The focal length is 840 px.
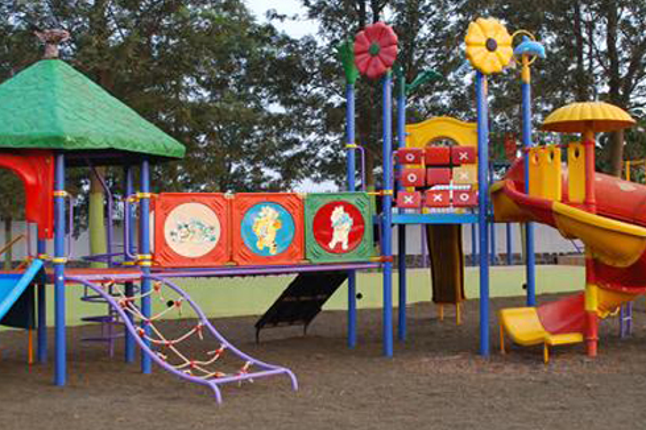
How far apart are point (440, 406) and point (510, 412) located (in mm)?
703

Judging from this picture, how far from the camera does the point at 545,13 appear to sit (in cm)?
2409

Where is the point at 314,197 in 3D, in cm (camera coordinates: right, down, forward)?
(-12, -24, 1140)

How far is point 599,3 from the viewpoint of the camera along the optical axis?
77.5ft

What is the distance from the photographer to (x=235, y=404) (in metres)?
8.46

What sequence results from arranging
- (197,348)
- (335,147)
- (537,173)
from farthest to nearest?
(335,147) > (197,348) > (537,173)

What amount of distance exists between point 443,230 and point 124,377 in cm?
632

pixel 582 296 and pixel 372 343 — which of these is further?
pixel 372 343

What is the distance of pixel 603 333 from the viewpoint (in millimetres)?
13528

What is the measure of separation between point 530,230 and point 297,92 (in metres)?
12.0

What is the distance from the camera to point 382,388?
941 cm

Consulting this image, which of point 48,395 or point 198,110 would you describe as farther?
point 198,110

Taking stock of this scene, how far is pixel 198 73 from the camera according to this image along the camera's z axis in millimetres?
21022

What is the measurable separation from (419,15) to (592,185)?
13.4 m

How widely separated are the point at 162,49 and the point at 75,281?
38.9 ft

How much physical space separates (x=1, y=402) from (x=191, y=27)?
42.9 feet

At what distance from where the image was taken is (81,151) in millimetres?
12065

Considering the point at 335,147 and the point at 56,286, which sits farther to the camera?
the point at 335,147

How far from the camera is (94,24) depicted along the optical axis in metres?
19.4

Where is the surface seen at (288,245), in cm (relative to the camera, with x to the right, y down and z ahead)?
(-46, 41, 1119)

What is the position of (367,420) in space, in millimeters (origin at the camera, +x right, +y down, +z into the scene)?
(402, 1867, 7700)

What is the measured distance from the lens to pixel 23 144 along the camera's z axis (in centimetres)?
940

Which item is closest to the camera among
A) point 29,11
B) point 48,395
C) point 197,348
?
point 48,395
